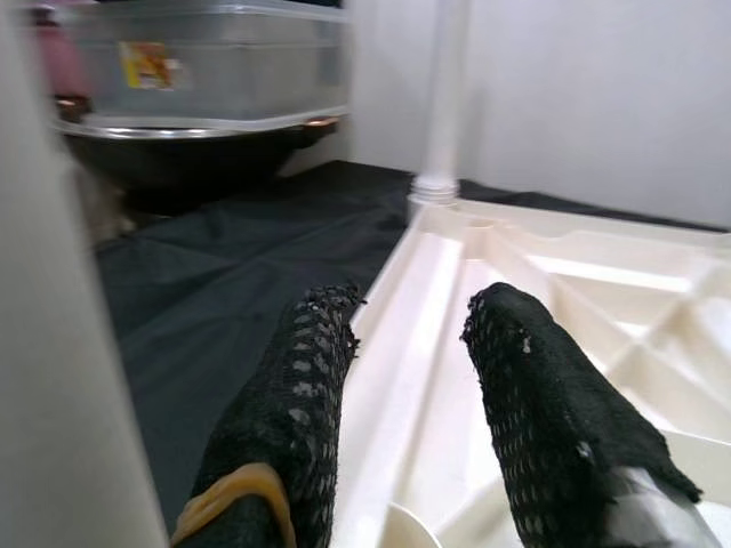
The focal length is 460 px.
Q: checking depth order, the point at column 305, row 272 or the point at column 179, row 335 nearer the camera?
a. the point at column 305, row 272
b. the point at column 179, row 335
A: b
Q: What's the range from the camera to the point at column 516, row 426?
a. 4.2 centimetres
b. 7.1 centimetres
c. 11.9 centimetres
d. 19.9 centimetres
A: b
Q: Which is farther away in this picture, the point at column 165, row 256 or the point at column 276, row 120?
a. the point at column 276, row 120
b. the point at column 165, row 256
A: a
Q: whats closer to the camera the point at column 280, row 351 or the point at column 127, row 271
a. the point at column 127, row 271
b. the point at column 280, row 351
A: b
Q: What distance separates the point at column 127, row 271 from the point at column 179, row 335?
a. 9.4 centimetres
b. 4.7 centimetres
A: a
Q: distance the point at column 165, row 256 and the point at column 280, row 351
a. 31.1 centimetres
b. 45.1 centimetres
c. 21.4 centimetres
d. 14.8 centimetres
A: a
